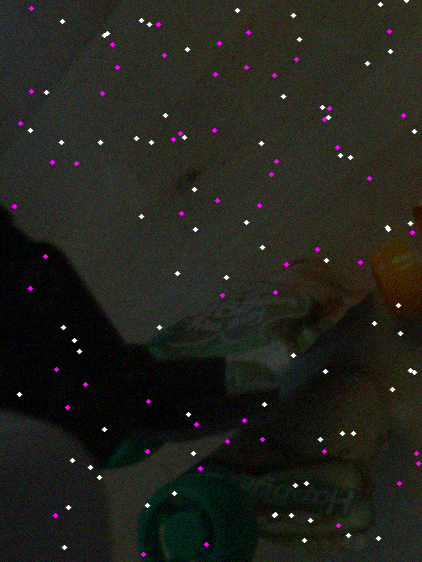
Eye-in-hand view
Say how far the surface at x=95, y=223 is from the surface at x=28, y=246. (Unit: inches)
10.4
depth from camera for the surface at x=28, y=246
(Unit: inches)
4.2
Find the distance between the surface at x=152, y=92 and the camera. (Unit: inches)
13.3
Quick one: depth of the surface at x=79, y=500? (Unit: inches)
3.5
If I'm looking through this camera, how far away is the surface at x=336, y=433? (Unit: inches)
9.1
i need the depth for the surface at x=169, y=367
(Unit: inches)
5.3
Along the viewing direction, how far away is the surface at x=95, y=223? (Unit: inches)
14.5
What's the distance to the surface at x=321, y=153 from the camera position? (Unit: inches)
11.7
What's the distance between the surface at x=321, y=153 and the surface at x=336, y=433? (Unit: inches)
5.2
